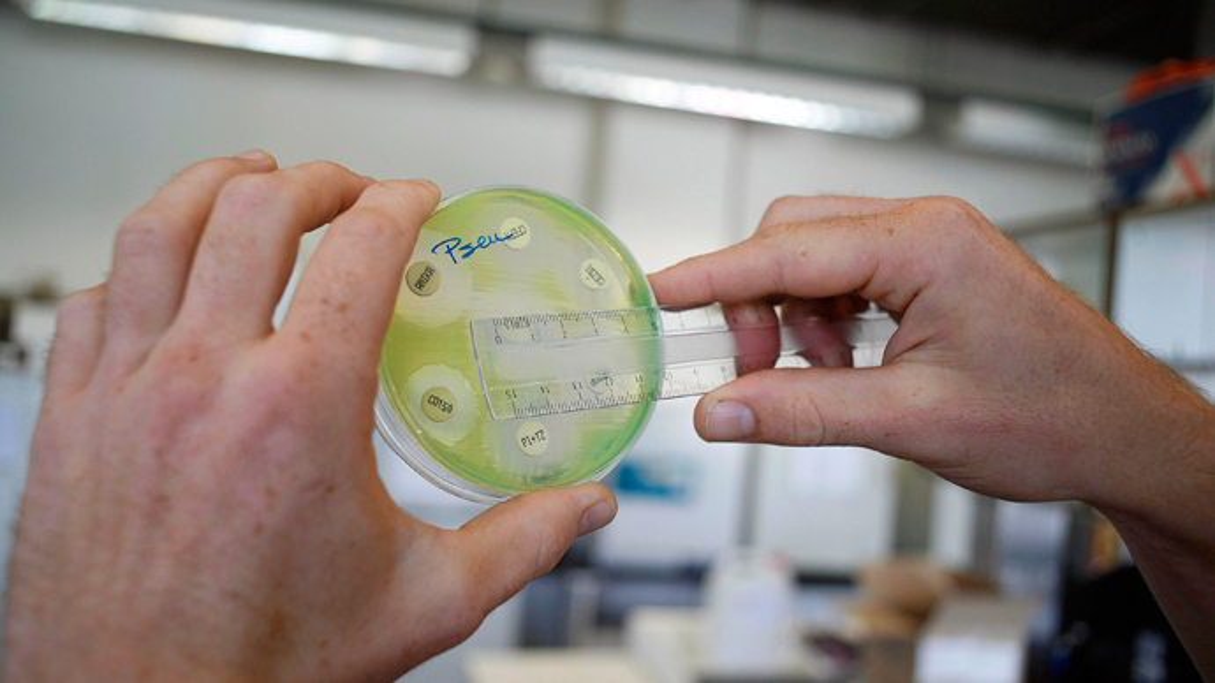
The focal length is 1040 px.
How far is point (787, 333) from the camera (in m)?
0.340
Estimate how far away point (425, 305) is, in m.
0.287
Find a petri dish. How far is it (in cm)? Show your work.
Position in the image: (442, 359)
Edge pixels: (474, 500), (527, 190)
Size in the image = √((527 − 474)² + (500 − 190)²) = 314 px
Physical size ≈ 9.0 cm
Distance = focal length × physical size ÷ size in the image = 1040 × 9.0 ÷ 314 = 29.8 cm
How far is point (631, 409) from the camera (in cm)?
31.4
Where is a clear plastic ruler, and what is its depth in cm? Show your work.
Position in the image: (654, 354)
Edge pixels: (478, 368), (897, 326)
Size in the image = √((897 − 478)² + (368 − 326)²) = 421 px
Physical size ≈ 12.8 cm
Distance = focal length × physical size ÷ size in the image = 1040 × 12.8 ÷ 421 = 31.6 cm
